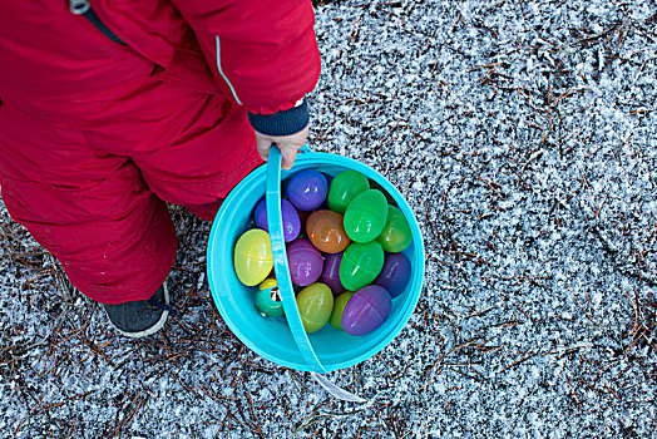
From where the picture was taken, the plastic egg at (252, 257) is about 690 mm away.
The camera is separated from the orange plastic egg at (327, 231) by 700 mm.
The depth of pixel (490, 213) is 790 mm.
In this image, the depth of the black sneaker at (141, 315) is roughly 747 mm.
